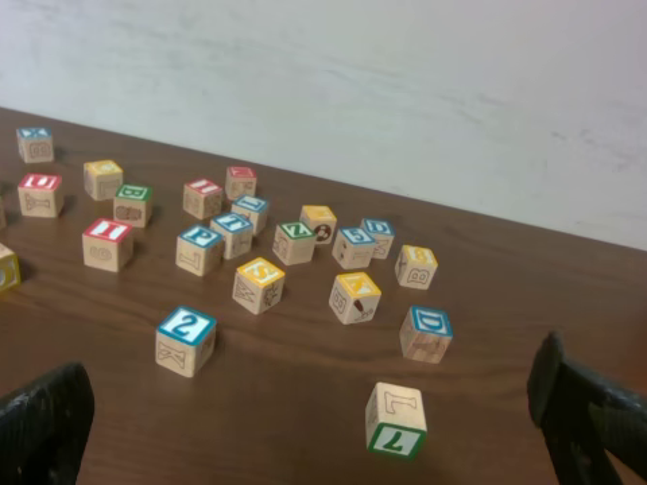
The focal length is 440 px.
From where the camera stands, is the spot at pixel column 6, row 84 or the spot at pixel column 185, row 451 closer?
The spot at pixel column 185, row 451.
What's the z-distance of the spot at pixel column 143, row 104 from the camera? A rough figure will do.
57 centimeters.
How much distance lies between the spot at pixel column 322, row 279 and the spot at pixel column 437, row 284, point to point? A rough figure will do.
12 centimeters.
